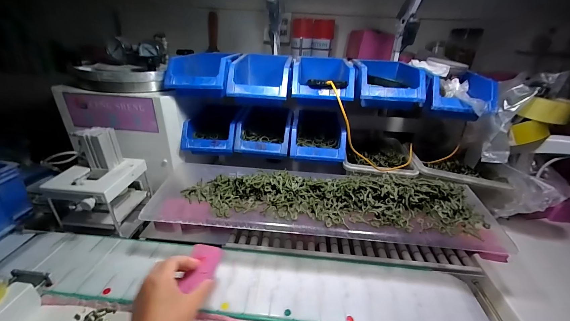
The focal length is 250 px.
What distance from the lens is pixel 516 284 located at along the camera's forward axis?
1.596 ft

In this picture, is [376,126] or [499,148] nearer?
[499,148]

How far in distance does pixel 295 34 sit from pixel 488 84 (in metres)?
0.531

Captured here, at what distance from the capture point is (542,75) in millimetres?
511

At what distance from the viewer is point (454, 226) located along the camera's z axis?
1.365 feet

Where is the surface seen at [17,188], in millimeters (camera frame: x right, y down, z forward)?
(-543, 58, 509)

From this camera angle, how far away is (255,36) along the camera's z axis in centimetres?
83.7

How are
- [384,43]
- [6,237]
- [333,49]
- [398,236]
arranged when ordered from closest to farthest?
1. [398,236]
2. [6,237]
3. [384,43]
4. [333,49]

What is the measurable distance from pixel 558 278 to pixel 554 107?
380 millimetres

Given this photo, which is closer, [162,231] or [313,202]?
[313,202]

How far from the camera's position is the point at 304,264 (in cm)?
45.2

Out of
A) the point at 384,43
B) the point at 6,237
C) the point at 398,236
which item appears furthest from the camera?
the point at 384,43

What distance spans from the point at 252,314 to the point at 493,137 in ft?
1.871

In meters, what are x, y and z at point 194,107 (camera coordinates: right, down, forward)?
(-0.218, -0.128, 0.603)

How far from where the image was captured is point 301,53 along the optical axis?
2.554 feet

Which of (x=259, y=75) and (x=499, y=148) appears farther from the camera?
(x=259, y=75)

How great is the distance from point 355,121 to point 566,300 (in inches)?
24.35

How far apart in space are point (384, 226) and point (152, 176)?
51.3 cm

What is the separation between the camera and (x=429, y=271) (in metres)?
0.451

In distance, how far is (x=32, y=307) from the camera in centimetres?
36.2

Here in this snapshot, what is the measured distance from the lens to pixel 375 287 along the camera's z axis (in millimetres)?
412

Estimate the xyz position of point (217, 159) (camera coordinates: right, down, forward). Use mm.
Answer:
(-207, -2, 763)

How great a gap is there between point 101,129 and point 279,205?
399 mm
